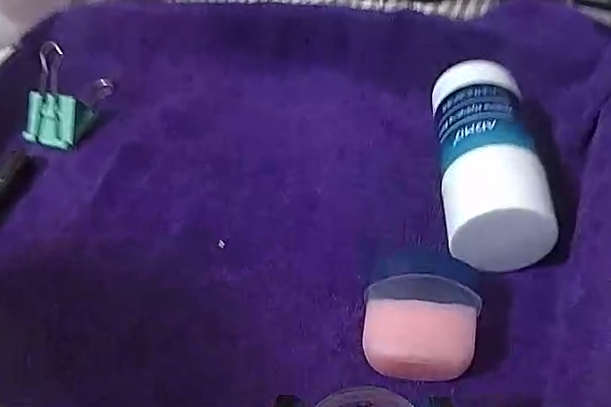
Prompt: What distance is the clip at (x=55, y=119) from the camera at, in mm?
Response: Looks like 237 mm.

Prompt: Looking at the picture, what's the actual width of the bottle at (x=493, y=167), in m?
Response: Approximately 0.034 m.

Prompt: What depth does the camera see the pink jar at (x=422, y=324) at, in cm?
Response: Around 15.4 cm.

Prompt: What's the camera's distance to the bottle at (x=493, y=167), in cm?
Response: 16.2 cm, roughly.

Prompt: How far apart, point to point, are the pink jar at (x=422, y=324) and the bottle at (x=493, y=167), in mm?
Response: About 54 mm, straight-line.

